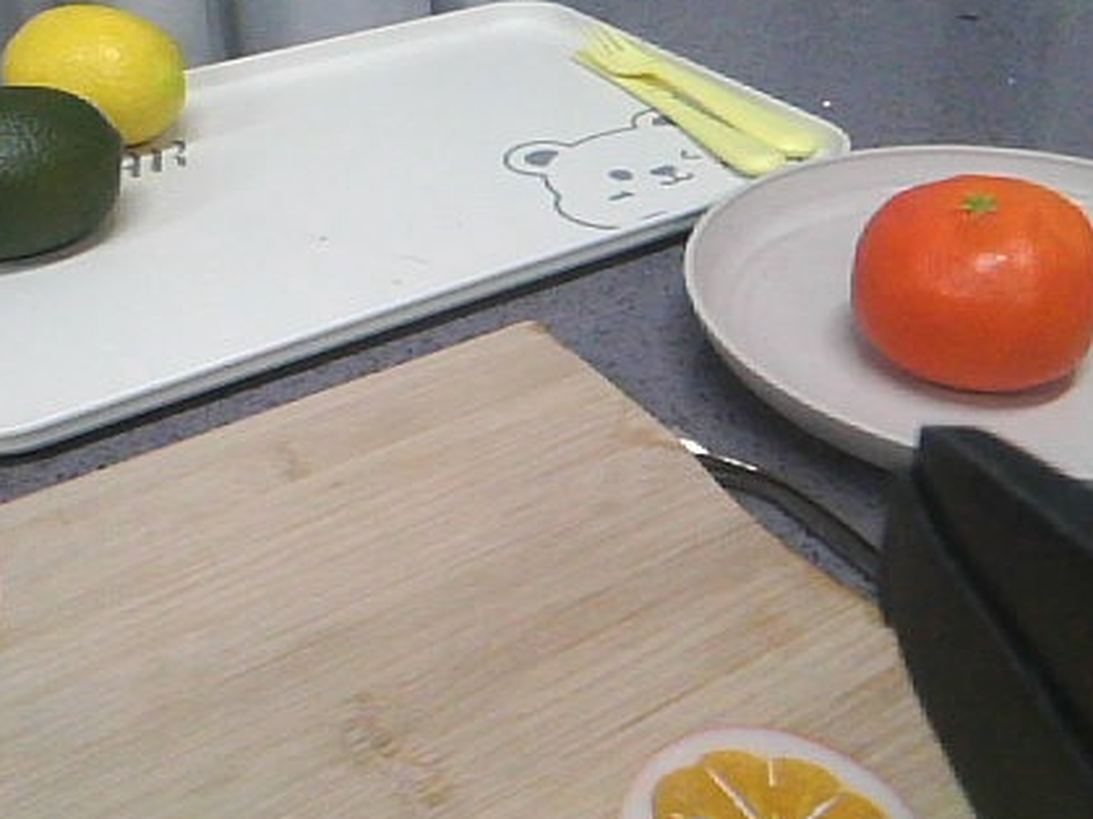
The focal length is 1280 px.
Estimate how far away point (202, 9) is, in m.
0.668
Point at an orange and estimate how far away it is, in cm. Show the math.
Position in the image: (982, 267)
Endpoints: (978, 176), (978, 389)
Size in the image = 389 - 176 = 213 px
Actual size: about 6.7 cm
Depth = focal length * actual size / size in the image = 1280 * 6.7 / 213 = 40.3 cm
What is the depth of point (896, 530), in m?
0.103
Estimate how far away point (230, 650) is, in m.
0.295
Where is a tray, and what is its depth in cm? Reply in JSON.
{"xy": [343, 189], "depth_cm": 52.7}
